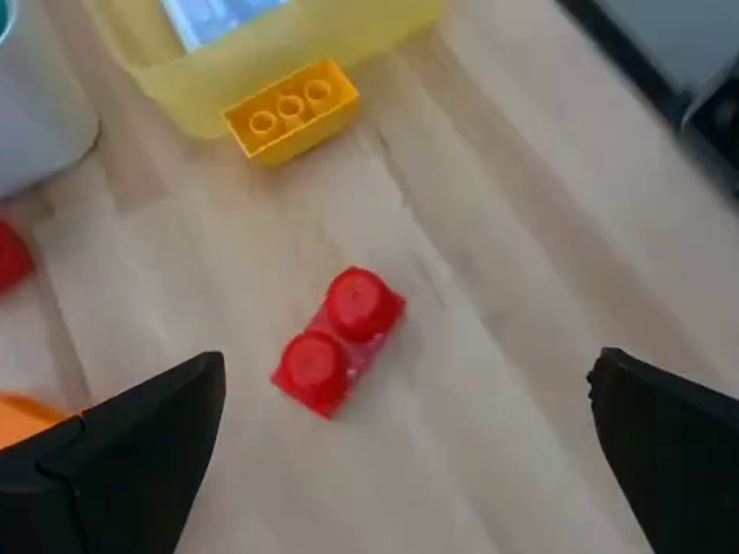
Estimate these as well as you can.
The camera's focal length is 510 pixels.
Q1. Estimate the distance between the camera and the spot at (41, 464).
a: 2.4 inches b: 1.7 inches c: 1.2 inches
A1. a

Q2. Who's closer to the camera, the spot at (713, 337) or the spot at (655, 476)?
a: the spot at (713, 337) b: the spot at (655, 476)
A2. b

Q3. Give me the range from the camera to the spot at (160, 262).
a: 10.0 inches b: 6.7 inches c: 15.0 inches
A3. a

